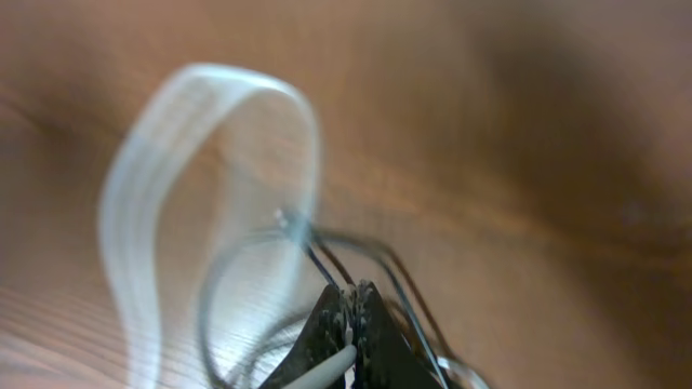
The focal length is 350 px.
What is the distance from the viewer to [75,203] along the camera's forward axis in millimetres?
285

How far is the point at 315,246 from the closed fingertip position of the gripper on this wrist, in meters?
0.176

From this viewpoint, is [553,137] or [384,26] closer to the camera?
[553,137]

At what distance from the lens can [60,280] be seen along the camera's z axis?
0.277 meters

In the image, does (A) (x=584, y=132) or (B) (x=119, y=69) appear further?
(B) (x=119, y=69)

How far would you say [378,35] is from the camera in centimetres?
29.2

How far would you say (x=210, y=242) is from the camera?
274 millimetres

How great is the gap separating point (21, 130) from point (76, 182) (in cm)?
7.1

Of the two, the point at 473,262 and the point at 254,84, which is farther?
the point at 254,84

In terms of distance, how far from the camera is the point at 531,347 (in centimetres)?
25.0

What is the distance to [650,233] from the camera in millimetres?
257

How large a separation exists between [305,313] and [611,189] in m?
0.249

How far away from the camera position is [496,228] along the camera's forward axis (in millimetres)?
264

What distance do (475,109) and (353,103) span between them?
9.7 cm

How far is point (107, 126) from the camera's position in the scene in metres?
0.293

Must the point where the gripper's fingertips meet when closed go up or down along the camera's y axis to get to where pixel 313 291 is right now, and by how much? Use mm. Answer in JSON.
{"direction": "down", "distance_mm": 39}

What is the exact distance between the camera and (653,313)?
249 mm

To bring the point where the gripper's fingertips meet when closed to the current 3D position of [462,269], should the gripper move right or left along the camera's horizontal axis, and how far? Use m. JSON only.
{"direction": "right", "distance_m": 0.089}

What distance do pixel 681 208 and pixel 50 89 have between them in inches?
20.37

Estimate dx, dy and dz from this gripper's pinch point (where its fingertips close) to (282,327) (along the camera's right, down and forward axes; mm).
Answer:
(-45, 66, 167)

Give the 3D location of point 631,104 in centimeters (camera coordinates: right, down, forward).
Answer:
(22.7, -6.9, 27.2)

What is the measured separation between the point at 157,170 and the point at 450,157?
0.774 feet

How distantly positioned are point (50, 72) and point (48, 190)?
10.5 cm

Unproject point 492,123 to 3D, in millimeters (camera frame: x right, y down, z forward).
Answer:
(118, -55, 276)

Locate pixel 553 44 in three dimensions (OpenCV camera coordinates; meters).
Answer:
(0.171, -0.121, 0.283)
